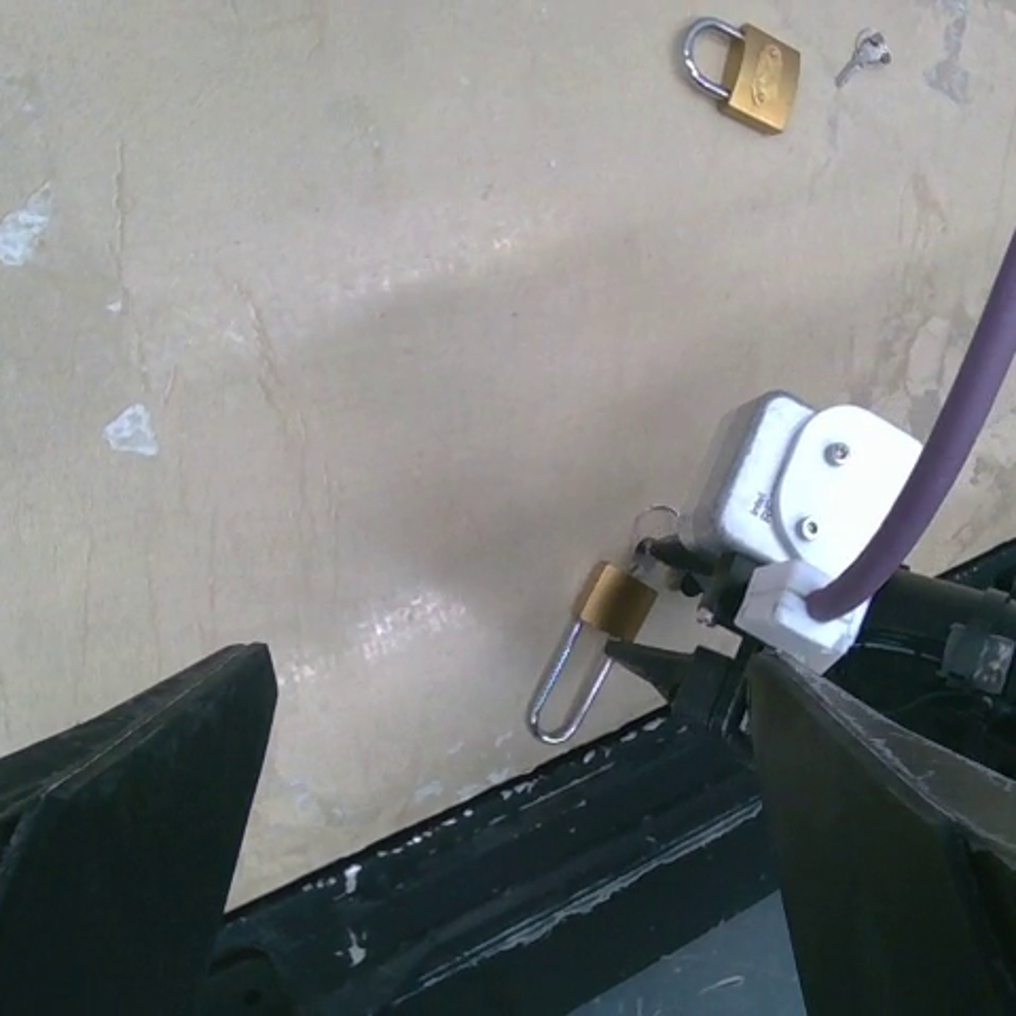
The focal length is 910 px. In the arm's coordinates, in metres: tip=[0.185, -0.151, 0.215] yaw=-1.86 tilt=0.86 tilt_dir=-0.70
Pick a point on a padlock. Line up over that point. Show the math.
Padlock: pixel (756, 89)
Where the gripper would land: (288, 544)
Gap right in the picture ≈ 0.194 m
Gap up in the picture ≈ 0.191 m
Picture right, in the arm's axes = (cos(yaw), sin(yaw)) = (cos(-1.86), sin(-1.86)) = (-0.285, -0.958)
Picture up, in the arm's axes = (-sin(yaw), cos(yaw)) = (0.958, -0.285)
Move = gap right · picture right + gap up · picture up = 0.194 · (-0.285, -0.958) + 0.191 · (0.958, -0.285) = (0.128, -0.240) m
Goal = tip + move = (0.185, -0.151) + (0.128, -0.240) = (0.313, -0.391) m
Distance to move = √(0.128² + (-0.240)²) = 0.272 m
Lined up before moving (within 0.02 m)? 0.272 ≥ 0.02, so no
